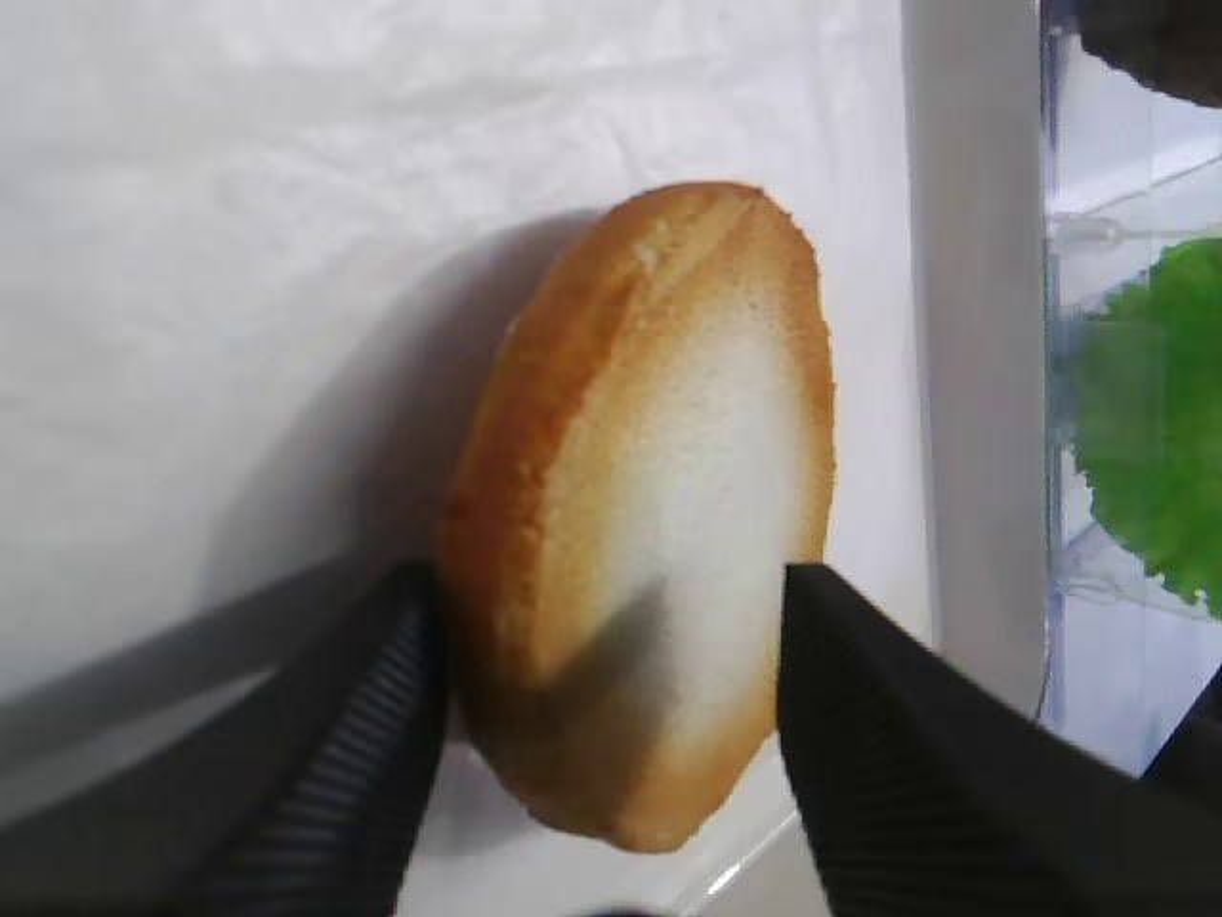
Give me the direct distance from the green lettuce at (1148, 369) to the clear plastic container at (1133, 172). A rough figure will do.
6 cm
